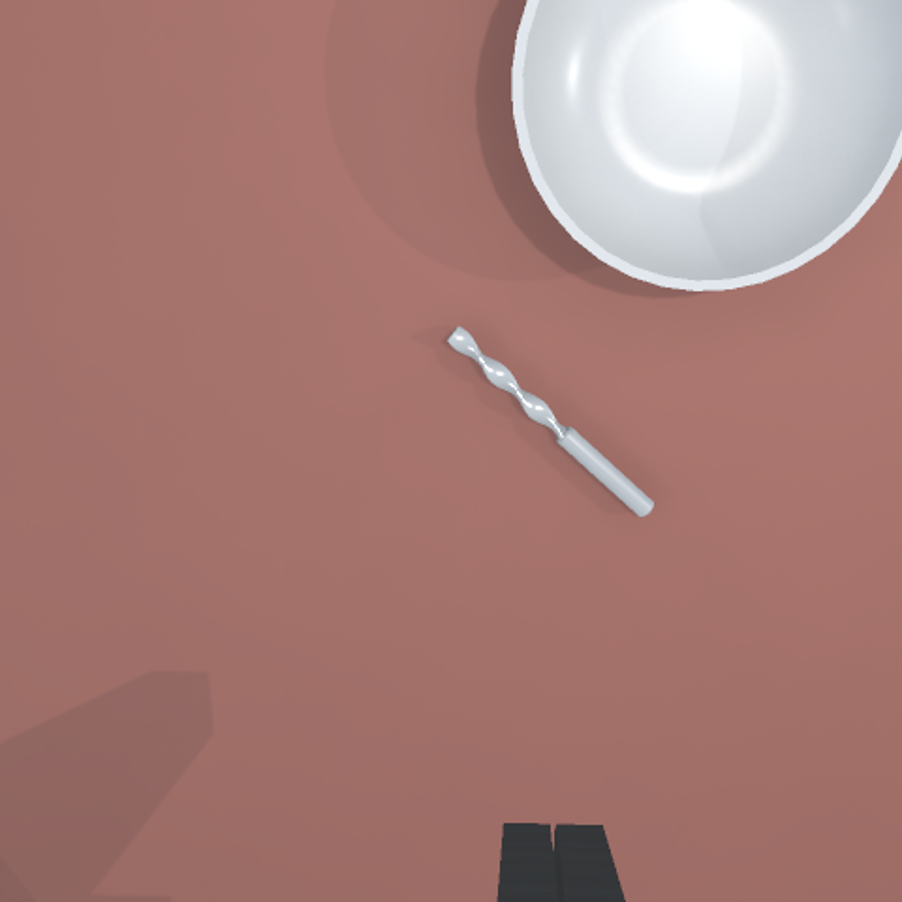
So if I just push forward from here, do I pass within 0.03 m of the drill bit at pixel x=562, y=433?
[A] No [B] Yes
[B] Yes
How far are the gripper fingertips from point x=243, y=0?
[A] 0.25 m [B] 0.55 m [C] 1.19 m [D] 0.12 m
[A] 0.25 m
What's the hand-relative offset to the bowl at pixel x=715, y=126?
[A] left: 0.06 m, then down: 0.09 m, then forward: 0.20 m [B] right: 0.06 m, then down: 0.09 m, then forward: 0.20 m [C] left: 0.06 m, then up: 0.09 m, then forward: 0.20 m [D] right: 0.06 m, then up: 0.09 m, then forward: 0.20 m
[D] right: 0.06 m, then up: 0.09 m, then forward: 0.20 m
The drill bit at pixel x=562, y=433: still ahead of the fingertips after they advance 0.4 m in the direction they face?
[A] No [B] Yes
[A] No
